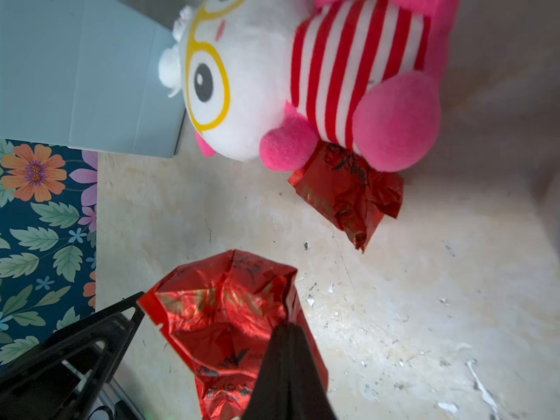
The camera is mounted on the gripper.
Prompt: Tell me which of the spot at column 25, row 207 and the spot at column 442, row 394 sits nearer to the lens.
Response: The spot at column 442, row 394 is nearer.

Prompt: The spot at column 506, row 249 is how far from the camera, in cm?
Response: About 14 cm.

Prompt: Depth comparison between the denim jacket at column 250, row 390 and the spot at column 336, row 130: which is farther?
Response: I don't see a denim jacket.

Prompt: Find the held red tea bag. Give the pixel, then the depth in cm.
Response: column 226, row 291, 10 cm

